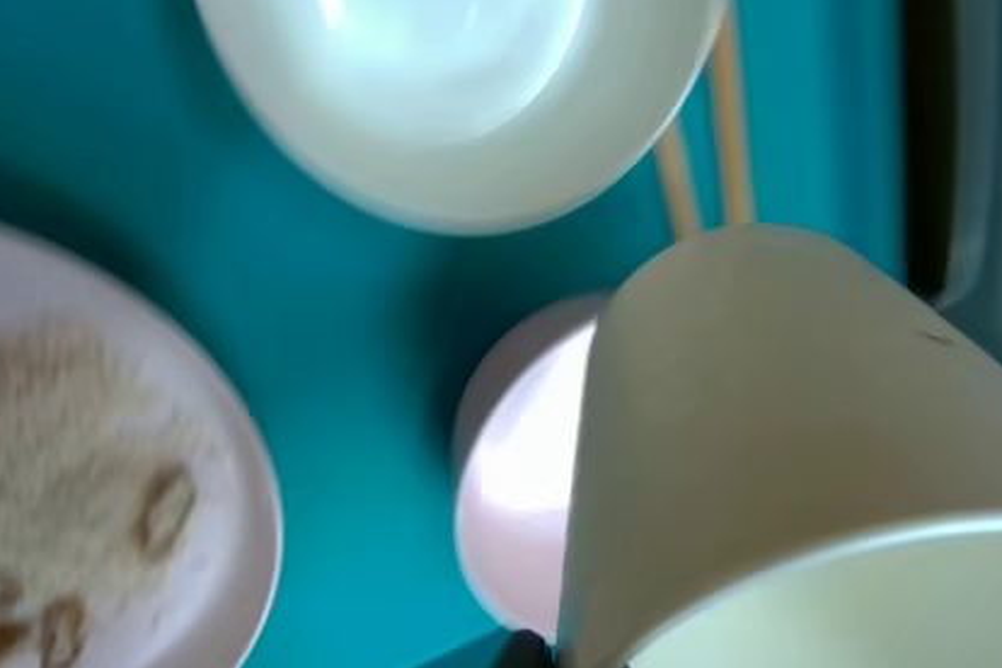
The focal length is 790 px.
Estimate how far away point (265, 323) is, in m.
0.23
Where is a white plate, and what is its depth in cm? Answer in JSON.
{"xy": [465, 81], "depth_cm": 21.3}
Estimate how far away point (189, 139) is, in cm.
20.0
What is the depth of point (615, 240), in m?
0.26
